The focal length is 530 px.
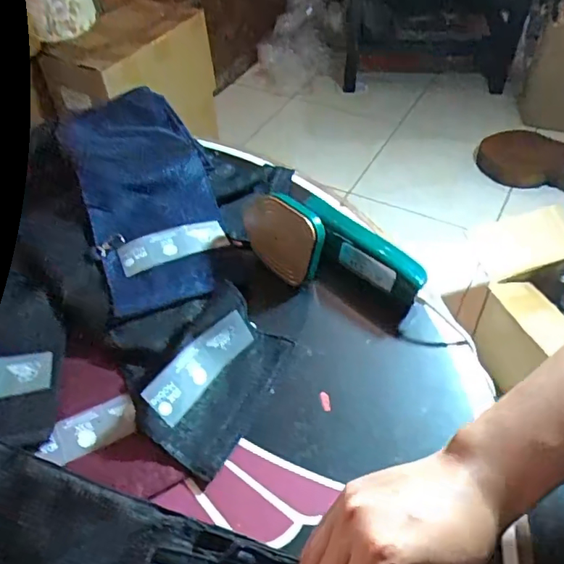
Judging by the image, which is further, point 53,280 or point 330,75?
point 330,75

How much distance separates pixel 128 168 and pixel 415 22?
5.344 ft

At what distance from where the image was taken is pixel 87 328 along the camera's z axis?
50.0 centimetres

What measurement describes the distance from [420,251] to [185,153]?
3.076 ft

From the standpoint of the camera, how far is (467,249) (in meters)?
1.420

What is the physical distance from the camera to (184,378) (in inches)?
17.85

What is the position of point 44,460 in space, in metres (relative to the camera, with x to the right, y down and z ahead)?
(-0.190, 0.143, 0.426)

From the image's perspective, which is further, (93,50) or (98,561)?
(93,50)

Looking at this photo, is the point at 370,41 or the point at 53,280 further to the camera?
the point at 370,41

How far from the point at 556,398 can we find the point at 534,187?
1.275 metres

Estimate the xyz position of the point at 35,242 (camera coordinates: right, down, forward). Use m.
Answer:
(-0.252, -0.040, 0.543)

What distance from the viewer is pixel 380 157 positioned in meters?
1.578

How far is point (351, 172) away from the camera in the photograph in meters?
1.983

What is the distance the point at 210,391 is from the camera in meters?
0.467

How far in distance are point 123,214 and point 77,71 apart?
81.4 centimetres

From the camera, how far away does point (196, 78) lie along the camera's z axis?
1.666 m

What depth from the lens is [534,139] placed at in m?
1.590

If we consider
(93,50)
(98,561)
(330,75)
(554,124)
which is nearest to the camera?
(98,561)

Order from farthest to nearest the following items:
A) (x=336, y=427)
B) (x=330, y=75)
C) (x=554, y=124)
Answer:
(x=330, y=75)
(x=554, y=124)
(x=336, y=427)

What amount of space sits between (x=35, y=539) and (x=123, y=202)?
0.330m

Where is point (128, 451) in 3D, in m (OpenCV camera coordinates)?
(-0.125, 0.138, 0.433)

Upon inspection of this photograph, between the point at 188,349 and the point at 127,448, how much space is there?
94 mm

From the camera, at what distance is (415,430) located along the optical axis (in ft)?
1.439
